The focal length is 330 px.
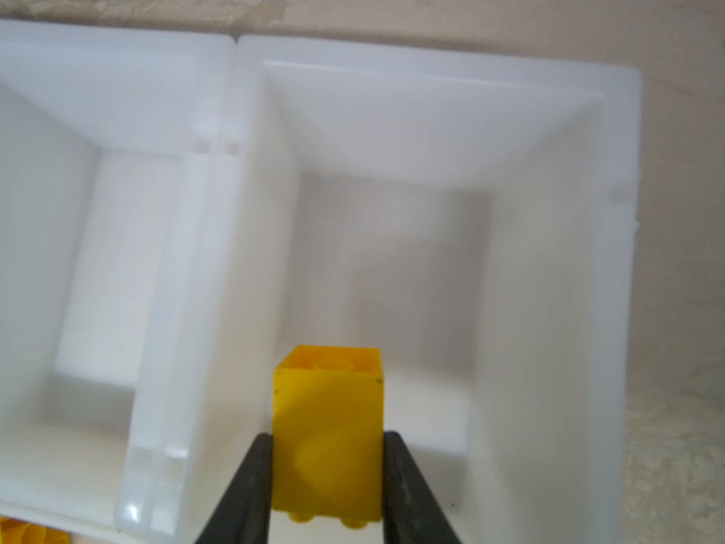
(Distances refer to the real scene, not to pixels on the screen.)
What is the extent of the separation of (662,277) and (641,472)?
0.279 feet

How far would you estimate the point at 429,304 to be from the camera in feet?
0.554

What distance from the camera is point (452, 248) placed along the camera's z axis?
172 mm

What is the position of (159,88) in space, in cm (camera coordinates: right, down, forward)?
(-7.3, -6.2, 11.0)

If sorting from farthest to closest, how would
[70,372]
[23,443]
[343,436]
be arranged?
[70,372]
[23,443]
[343,436]

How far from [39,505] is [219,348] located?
4.15 inches

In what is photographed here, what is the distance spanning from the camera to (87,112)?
13.4cm

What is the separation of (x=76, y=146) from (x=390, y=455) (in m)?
0.207

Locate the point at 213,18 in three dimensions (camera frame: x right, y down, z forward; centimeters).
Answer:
(-9.1, -14.4, 19.0)

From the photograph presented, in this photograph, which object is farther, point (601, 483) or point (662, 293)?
point (662, 293)

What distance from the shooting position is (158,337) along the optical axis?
0.091 metres

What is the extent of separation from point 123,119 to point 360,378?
0.483 ft

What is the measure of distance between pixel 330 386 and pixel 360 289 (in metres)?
0.083

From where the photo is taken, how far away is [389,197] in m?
0.174

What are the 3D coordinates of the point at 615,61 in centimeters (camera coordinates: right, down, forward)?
(13.2, -10.4, 18.8)

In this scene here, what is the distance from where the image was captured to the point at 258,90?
10.0 centimetres

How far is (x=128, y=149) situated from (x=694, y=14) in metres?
0.310

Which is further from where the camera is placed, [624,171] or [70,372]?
[70,372]

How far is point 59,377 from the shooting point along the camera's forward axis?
0.161 m

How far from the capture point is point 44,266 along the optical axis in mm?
157

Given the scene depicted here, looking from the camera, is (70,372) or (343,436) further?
(70,372)

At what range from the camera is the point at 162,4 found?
7.52 inches

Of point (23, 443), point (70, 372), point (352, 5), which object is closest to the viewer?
point (23, 443)
